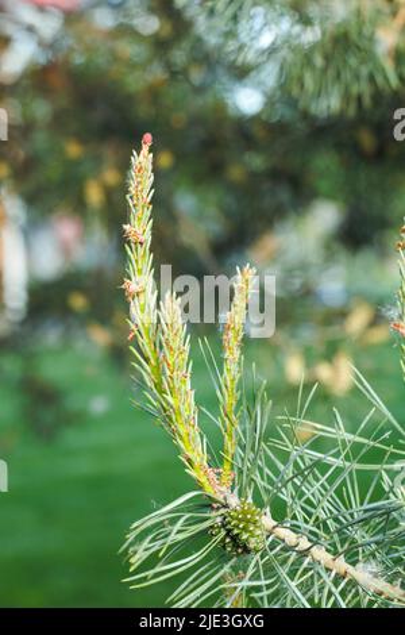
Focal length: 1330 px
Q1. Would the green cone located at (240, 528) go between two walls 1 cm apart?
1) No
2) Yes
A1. 1

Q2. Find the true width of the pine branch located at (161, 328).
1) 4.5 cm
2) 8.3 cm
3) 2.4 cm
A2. 3

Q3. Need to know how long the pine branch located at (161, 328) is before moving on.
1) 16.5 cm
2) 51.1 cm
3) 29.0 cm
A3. 1

